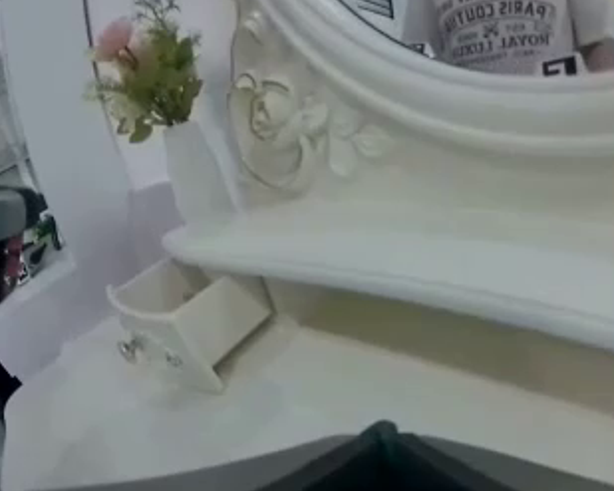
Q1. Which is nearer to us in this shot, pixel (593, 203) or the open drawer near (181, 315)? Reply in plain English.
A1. Pixel (593, 203) and the open drawer near (181, 315) differ in depth, and the closer of them is pixel (593, 203).

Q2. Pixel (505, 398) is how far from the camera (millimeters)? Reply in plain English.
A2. Relative to the camera, pixel (505, 398) sits at a depth of 147 millimeters.

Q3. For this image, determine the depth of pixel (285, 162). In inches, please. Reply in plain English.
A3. Pixel (285, 162) sits 13.1 inches from the camera.

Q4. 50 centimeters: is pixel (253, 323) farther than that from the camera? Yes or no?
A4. No

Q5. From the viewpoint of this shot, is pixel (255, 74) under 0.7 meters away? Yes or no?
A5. Yes

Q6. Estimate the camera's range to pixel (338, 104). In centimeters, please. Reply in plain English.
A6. Looking through the camera, pixel (338, 104) is about 26.2 centimeters away.

